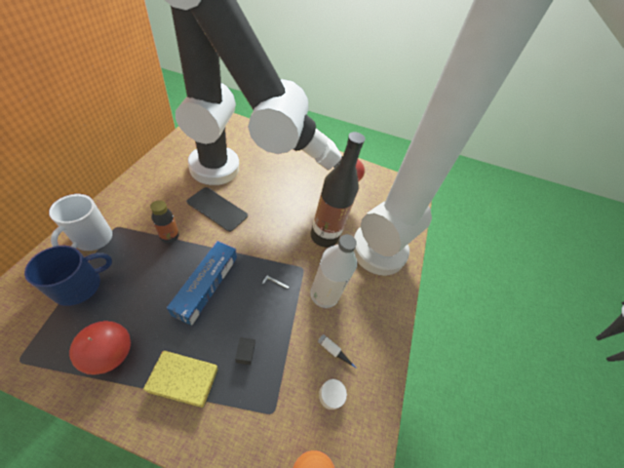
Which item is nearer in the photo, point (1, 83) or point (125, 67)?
point (1, 83)

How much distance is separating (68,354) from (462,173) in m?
2.781

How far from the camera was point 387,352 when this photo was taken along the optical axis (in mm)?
618

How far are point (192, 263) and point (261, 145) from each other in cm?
30.1

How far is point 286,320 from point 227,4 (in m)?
0.583

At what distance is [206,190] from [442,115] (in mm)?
588

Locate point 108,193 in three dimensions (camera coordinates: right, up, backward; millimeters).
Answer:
(-506, 101, -741)

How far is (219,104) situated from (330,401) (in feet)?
2.136

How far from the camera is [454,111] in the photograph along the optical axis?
426mm

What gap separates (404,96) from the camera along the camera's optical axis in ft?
8.055

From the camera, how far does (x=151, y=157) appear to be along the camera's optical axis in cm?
83.6

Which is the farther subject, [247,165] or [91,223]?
[247,165]

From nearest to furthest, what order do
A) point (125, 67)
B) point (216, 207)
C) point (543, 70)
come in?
point (216, 207) < point (125, 67) < point (543, 70)

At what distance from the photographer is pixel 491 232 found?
219.9 cm

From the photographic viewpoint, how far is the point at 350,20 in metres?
2.148

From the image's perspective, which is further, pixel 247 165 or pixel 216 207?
pixel 247 165

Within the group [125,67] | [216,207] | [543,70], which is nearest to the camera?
[216,207]

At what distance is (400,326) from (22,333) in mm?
723

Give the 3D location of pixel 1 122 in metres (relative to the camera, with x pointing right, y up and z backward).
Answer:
(-0.662, 0.238, -0.635)

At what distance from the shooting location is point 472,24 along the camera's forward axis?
0.364m

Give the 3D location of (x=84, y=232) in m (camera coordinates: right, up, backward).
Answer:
(-0.458, 0.003, -0.600)

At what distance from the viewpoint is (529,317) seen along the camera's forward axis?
1.818 meters

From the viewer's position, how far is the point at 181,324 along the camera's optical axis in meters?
0.585
